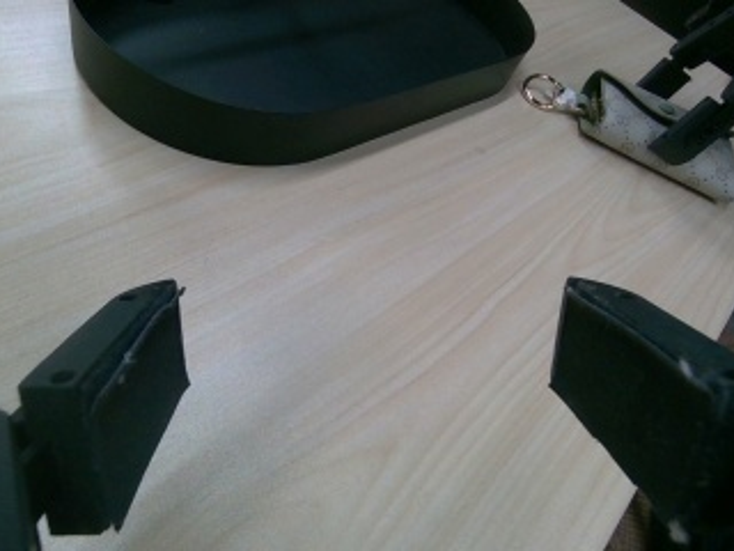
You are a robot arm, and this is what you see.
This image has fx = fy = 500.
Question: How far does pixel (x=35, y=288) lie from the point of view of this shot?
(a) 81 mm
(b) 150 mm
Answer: (b) 150 mm

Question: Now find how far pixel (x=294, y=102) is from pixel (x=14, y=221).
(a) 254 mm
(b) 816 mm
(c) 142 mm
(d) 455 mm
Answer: (c) 142 mm

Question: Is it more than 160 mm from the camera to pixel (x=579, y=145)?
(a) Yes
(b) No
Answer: (a) Yes

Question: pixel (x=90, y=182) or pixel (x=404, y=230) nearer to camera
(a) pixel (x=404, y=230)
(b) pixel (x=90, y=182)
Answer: (b) pixel (x=90, y=182)

